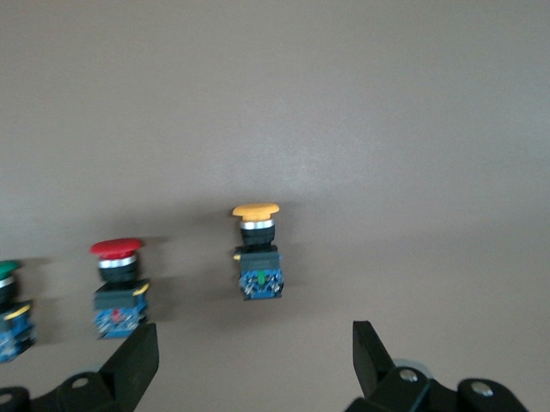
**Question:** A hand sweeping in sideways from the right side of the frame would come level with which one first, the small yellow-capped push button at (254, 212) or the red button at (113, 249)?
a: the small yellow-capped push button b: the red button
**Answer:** a

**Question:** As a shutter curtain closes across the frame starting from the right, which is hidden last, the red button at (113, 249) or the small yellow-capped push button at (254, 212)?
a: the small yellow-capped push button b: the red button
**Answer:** b

